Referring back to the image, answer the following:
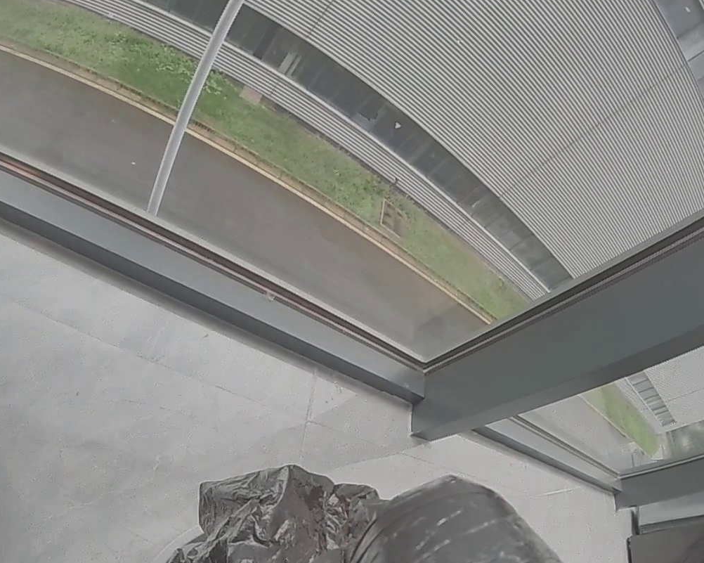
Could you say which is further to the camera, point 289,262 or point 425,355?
point 425,355

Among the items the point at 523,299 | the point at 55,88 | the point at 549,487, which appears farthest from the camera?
the point at 549,487

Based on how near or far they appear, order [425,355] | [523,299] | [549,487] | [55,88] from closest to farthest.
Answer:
1. [55,88]
2. [523,299]
3. [425,355]
4. [549,487]

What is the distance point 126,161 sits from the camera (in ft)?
1.68

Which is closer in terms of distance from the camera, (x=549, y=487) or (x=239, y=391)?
(x=239, y=391)

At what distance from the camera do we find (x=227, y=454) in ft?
1.65

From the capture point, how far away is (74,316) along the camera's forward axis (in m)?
0.47

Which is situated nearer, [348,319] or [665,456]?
[348,319]

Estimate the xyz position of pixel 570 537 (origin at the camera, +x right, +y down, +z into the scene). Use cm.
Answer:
(79.8, 85.9, 95.6)

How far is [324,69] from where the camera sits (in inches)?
16.62

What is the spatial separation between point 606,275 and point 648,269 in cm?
7.3

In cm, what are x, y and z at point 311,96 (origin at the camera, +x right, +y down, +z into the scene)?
(-4.9, -23.4, 44.7)

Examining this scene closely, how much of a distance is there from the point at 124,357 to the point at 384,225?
0.45 metres

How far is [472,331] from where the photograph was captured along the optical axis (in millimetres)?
740

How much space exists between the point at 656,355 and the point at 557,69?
1.399ft

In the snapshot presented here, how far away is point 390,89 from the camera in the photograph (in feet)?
1.43

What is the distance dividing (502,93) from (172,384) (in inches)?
24.08

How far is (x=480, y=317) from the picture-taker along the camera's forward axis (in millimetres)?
708

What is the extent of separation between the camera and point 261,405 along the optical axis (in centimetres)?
58.3

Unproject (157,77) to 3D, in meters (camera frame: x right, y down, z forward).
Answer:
(-0.247, -0.278, 0.426)

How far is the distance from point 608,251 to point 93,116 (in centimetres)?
82.7

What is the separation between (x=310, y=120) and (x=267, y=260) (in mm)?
265

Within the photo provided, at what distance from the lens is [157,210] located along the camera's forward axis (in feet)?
1.89
